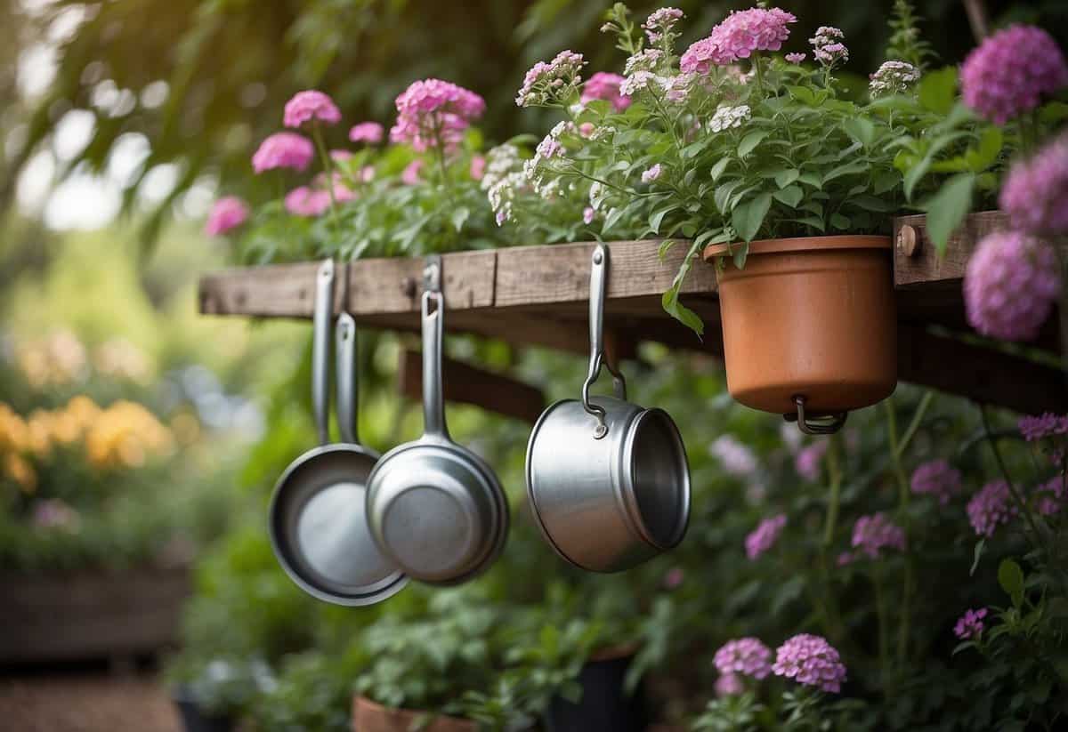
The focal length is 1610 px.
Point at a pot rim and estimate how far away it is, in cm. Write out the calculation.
Position in the image: (802, 245)
Endpoints: (704, 251), (890, 238)
Apparent size = √((890 - 704)² + (251 - 238)²) = 186 px
Physical size ≈ 16.1 cm
Depth = focal length × physical size / apparent size = 1610 × 16.1 / 186 = 139.4 cm
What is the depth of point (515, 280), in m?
1.594
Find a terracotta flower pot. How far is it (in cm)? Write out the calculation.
Position in the image: (811, 324)
Endpoints: (723, 342), (894, 304)
Apparent size = √((894 - 723)² + (342 - 304)²) = 175 px
Physical size ≈ 15.3 cm
Depth = focal length × physical size / apparent size = 1610 × 15.3 / 175 = 140.8 cm
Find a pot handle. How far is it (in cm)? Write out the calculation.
Position in the image: (599, 341)
Endpoints: (599, 242), (599, 438)
Apparent size = 438 - 242 = 196 px
Physical size ≈ 18.3 cm
Depth = focal length × physical size / apparent size = 1610 × 18.3 / 196 = 150.3 cm
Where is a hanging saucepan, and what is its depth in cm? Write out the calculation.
Position in the image: (331, 485)
Endpoints: (325, 263), (335, 603)
Apparent size = √((335 - 325)² + (603 - 263)²) = 340 px
Physical size ≈ 37.8 cm
Depth = focal length × physical size / apparent size = 1610 × 37.8 / 340 = 179.0 cm
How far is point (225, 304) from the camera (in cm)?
188.4
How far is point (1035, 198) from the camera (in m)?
1.143
